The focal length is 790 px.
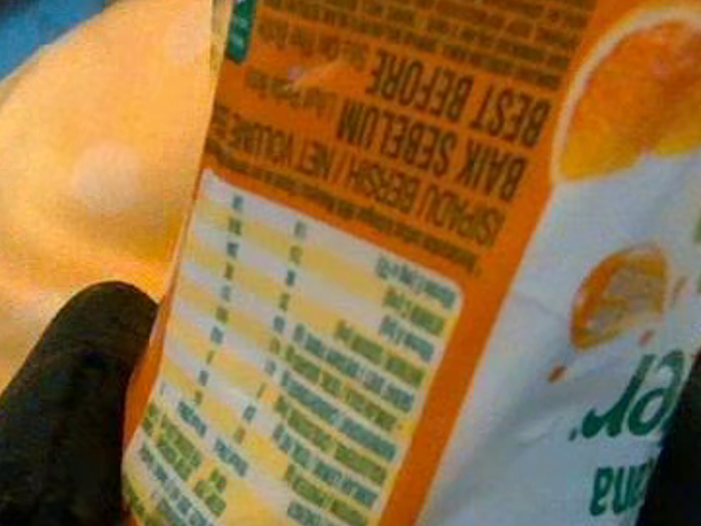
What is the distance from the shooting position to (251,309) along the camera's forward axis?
6.0cm

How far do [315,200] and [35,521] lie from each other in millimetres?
31

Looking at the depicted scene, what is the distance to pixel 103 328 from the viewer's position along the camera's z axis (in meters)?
0.076

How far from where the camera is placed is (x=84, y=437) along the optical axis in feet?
0.210

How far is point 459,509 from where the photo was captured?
0.190ft

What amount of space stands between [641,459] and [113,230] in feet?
0.257

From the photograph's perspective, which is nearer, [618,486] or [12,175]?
[618,486]

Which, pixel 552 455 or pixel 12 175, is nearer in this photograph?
pixel 552 455

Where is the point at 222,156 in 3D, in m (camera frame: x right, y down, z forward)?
(-0.010, -0.008, 0.061)

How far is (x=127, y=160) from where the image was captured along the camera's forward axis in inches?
4.49

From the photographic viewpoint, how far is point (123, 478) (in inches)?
2.57

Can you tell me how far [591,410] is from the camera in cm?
5.9

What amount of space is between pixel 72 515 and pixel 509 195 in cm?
4.0

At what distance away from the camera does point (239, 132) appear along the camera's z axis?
0.196 feet

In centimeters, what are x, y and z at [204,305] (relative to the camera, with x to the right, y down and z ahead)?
(-1.2, 0.3, 6.2)

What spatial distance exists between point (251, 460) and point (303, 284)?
1.4 centimetres

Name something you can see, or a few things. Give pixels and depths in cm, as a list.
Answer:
- orange bottle [443, 222]: 5.6 cm

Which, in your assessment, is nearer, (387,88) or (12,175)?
(387,88)
